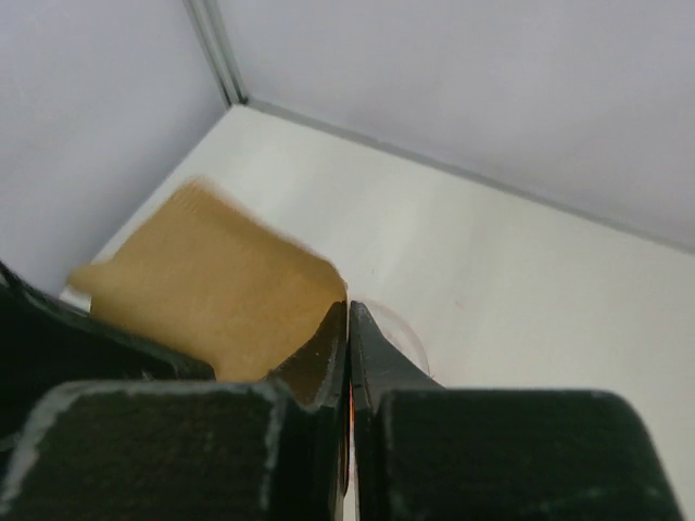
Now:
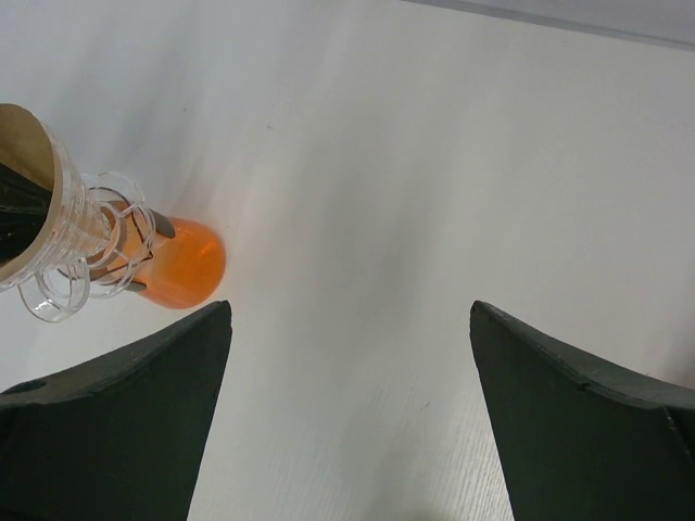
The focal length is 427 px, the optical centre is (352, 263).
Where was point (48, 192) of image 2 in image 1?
moved
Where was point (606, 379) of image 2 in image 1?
on the gripper
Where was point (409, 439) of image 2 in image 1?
out of view
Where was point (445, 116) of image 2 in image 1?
[626, 320]
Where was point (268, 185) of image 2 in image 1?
[456, 355]
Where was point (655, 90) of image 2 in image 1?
out of view
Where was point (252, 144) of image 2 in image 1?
[439, 313]
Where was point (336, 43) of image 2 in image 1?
[516, 237]
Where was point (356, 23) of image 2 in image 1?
[534, 223]
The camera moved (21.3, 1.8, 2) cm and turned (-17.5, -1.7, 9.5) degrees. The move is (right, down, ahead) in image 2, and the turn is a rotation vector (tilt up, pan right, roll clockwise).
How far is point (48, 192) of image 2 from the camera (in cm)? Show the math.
In image 1: it moved, so can't triangulate
Estimated depth: about 24.4 cm
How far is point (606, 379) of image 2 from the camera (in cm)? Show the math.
In image 1: it moves with the camera, so can't triangulate
Estimated depth: about 7.9 cm
